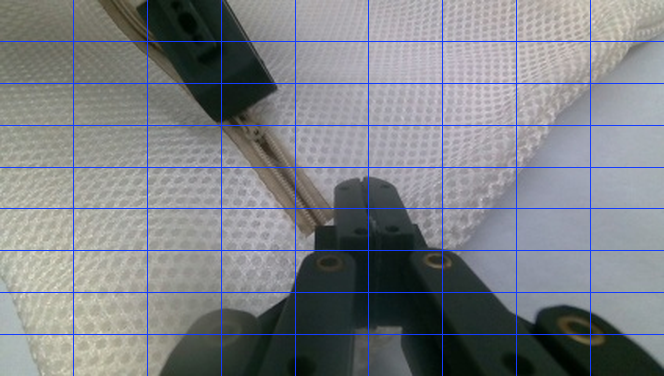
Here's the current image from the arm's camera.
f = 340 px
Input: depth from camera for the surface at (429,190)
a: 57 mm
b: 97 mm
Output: b
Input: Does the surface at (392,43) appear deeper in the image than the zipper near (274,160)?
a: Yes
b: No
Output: a
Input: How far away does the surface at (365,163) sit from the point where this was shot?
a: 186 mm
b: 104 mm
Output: b
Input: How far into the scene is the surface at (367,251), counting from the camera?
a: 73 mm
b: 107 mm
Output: a
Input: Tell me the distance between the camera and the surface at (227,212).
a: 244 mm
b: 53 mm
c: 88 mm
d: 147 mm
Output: c
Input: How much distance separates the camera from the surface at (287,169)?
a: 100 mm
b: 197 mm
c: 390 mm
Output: a
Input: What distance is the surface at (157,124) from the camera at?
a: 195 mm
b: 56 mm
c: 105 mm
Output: c
